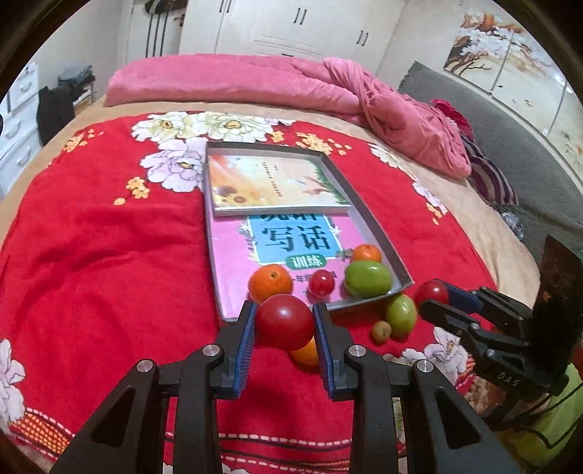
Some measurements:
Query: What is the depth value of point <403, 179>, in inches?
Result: 18.4
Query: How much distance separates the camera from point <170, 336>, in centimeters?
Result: 16.3
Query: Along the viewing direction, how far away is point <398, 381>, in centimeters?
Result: 6.3
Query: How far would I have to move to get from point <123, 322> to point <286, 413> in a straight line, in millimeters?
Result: 163
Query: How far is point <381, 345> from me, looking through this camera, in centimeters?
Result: 21.9
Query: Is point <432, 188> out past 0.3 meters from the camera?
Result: Yes
